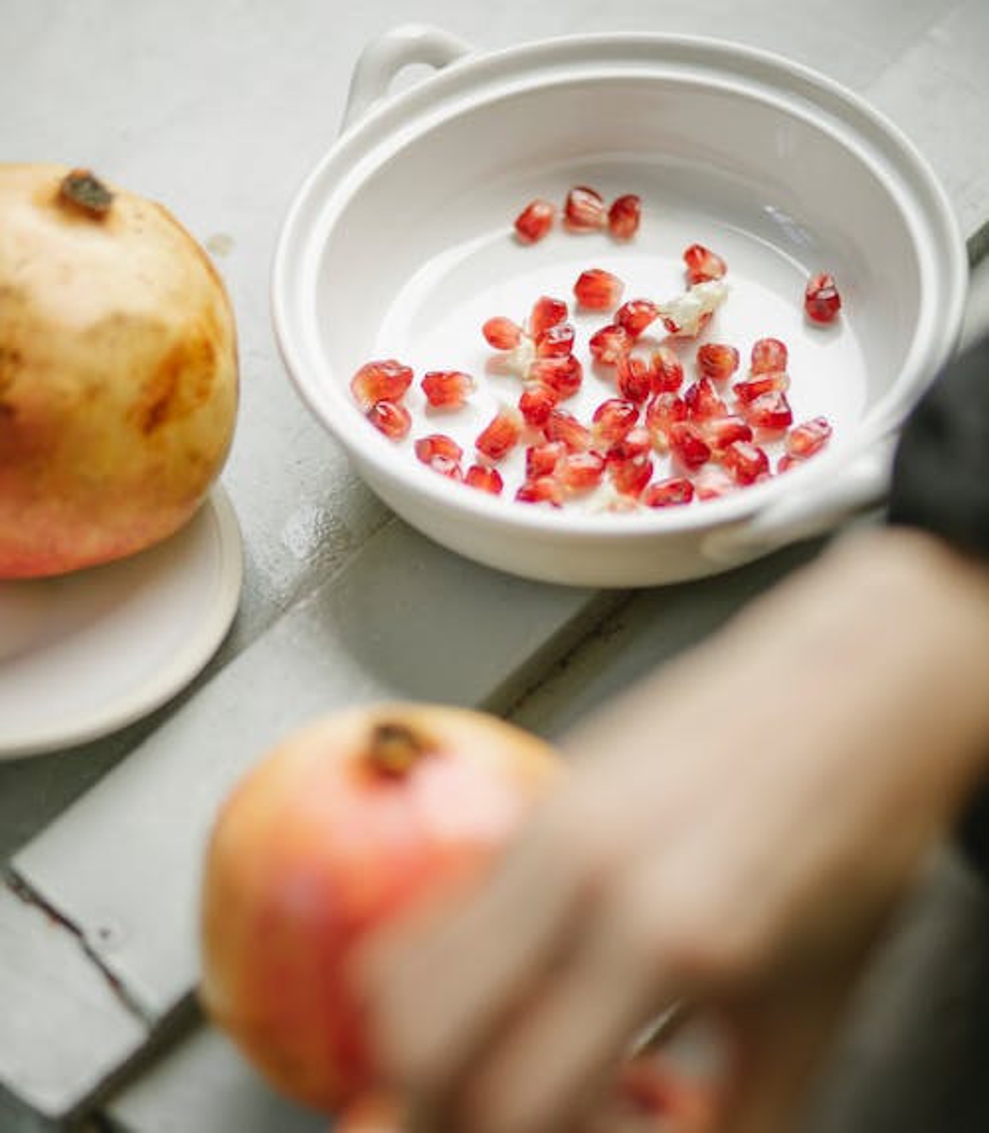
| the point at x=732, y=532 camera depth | 21.8 inches |
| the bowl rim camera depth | 26.2 inches |
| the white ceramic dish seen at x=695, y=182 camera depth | 26.5 inches |
